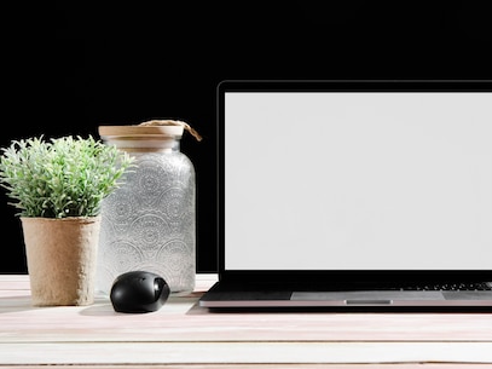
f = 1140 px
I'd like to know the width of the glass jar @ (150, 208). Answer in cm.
Roughly 10.8 cm
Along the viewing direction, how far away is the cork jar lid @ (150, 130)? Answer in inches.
Roughly 52.4 in
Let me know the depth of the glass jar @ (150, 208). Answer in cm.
Roughly 132.0 cm
